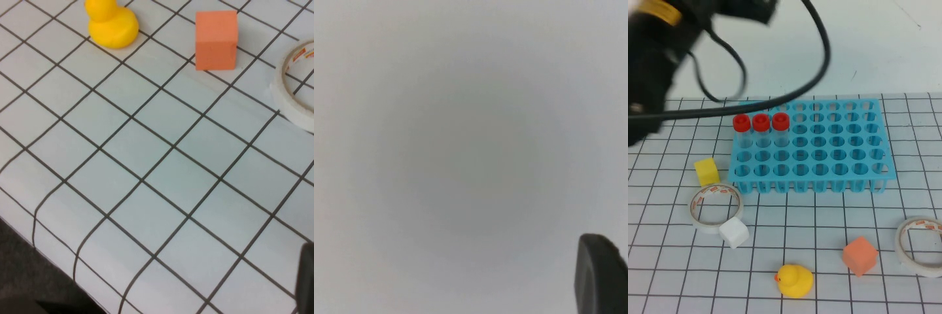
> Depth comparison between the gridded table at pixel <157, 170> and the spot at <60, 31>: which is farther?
the spot at <60, 31>
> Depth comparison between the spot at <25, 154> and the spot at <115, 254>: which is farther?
the spot at <25, 154>
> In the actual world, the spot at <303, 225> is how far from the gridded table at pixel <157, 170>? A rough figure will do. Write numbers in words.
twelve centimetres
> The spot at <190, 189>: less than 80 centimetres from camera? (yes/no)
yes
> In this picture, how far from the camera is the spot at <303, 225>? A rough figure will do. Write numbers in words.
twenty-nine centimetres
